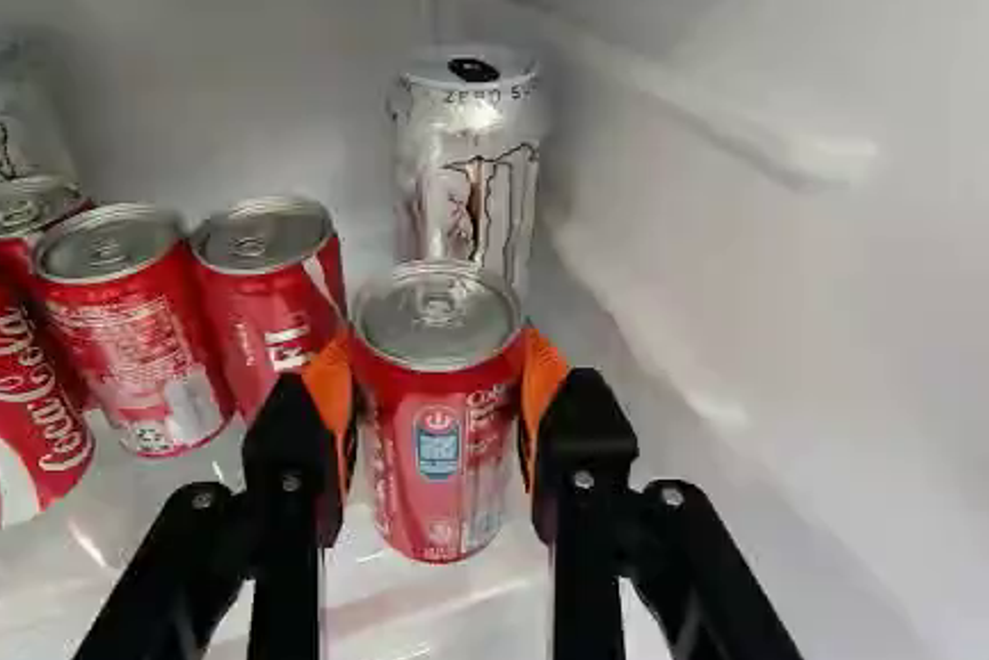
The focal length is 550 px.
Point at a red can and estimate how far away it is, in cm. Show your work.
Position in the image: (268, 295)
Edge pixels: (210, 322), (343, 281)
Span in the image = √((343 − 210)² + (322 − 281)²) = 139 px
Actual span ≈ 5.2 cm
Distance from the camera = focal length × actual span ÷ span in the image = 550 × 5.2 ÷ 139 = 20.6 cm
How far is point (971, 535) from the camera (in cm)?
11.1
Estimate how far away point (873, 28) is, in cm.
11.1
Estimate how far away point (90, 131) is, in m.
0.333
